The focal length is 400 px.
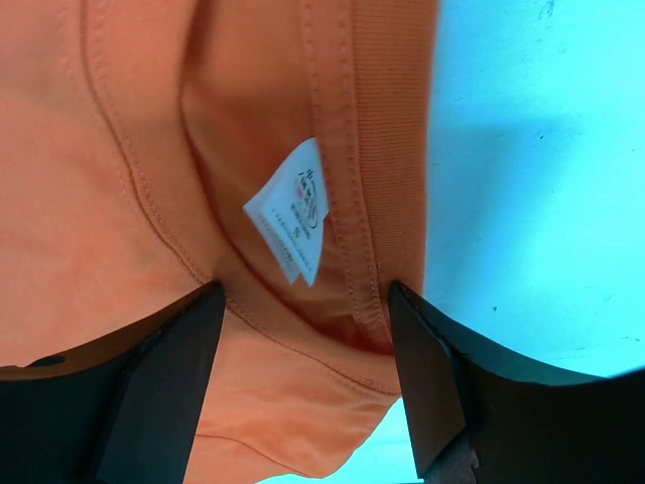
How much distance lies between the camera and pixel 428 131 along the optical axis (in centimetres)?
10.3

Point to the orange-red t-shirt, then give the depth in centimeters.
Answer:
[101, 151], 11.5 centimeters

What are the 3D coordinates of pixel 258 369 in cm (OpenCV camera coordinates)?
(-3.0, 5.6, 18.1)

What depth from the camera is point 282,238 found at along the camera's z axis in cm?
12.1

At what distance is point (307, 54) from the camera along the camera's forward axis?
92 mm

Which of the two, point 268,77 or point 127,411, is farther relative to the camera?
point 268,77

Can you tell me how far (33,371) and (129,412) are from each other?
0.068 feet

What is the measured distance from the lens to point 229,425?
0.222 meters

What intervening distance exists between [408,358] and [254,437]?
0.147 m

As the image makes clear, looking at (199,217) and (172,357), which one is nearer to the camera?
(172,357)

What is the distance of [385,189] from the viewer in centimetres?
11.4

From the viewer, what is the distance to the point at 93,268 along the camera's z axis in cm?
14.5

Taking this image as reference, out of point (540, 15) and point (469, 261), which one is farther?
point (469, 261)

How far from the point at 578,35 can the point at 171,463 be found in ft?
0.462

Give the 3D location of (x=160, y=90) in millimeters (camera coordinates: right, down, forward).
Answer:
(-42, -41, 102)

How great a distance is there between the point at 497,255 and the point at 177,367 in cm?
10.6

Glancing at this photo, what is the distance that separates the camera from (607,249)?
131 millimetres

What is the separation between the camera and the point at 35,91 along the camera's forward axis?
10.4cm
